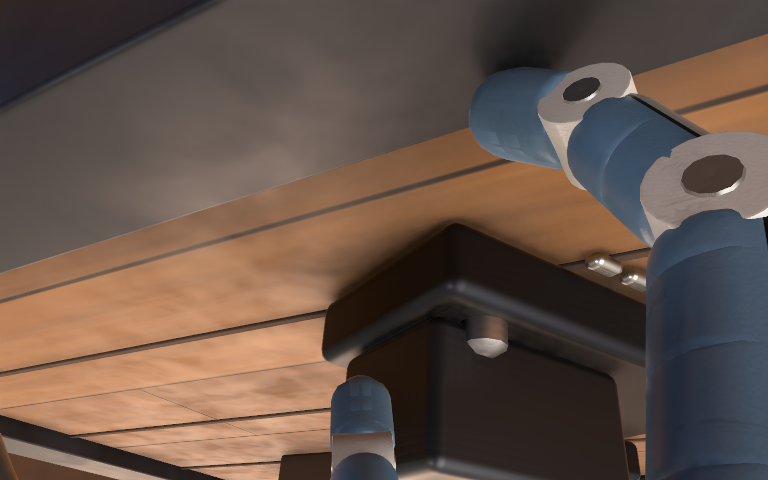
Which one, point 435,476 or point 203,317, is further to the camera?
point 203,317

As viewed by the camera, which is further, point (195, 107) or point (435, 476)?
point (435, 476)

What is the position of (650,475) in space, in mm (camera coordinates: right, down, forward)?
(26, 23, 61)

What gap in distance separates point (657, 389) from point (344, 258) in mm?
174

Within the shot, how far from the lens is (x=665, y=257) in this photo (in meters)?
0.073

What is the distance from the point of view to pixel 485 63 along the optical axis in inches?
5.02

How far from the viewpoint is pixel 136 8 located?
0.443 ft

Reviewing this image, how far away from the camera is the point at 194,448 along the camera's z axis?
53.8 cm

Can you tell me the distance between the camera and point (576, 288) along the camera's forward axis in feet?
0.724

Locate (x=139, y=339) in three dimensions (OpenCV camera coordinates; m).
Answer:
(-0.126, 0.051, 0.318)

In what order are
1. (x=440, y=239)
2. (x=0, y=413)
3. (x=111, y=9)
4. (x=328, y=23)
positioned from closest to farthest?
(x=328, y=23) < (x=111, y=9) < (x=440, y=239) < (x=0, y=413)

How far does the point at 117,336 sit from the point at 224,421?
5.99 inches

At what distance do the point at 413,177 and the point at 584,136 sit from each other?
92mm

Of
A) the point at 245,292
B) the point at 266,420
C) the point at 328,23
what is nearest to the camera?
the point at 328,23

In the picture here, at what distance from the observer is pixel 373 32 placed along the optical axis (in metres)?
0.123

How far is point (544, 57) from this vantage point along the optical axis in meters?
0.125

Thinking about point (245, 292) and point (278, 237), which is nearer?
point (278, 237)

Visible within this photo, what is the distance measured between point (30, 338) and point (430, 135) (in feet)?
0.914

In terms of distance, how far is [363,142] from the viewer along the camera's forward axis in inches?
5.96

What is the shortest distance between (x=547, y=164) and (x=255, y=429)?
1.327 ft

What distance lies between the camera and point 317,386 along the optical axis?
0.367 m

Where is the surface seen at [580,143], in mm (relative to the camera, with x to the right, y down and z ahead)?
(32, -15, 99)

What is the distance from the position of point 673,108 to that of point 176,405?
0.373 meters
